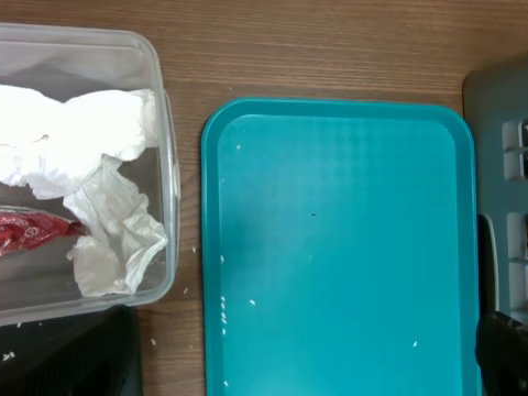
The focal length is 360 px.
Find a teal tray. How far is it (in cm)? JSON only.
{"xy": [340, 267], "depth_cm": 38.4}
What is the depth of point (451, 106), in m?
0.429
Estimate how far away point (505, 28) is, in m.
0.454
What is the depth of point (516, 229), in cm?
37.4
